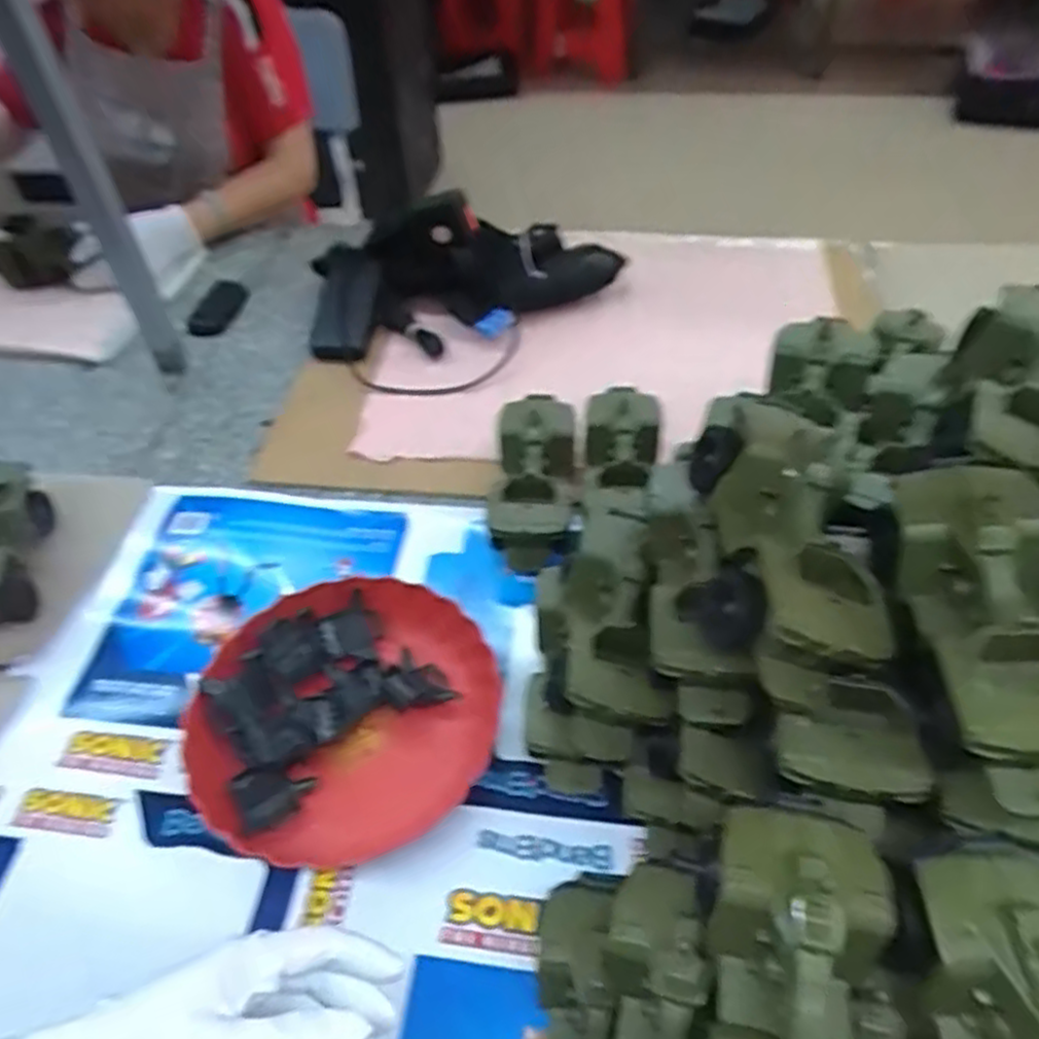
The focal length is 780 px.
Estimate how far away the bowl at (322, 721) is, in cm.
63.6
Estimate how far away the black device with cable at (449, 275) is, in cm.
100.5
